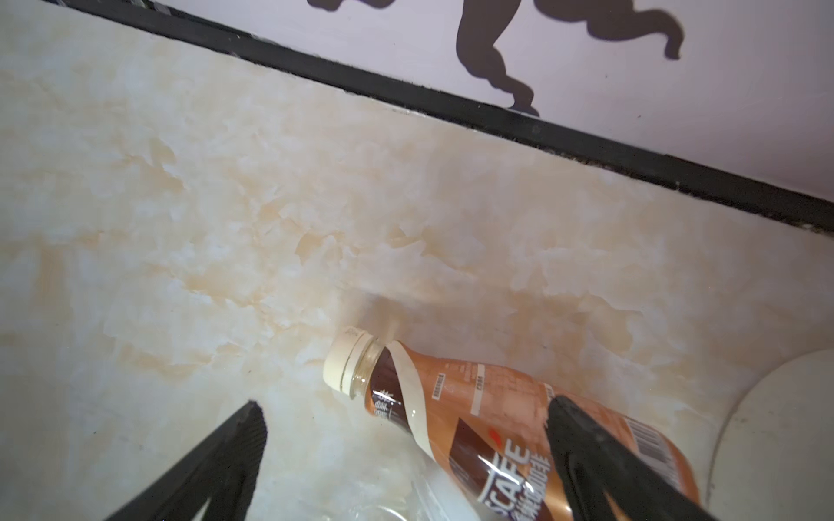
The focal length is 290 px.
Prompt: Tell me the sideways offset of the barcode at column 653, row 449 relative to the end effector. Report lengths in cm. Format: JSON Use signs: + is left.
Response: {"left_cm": -10.2}

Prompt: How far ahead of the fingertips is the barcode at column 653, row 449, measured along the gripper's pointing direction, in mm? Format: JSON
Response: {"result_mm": 9}

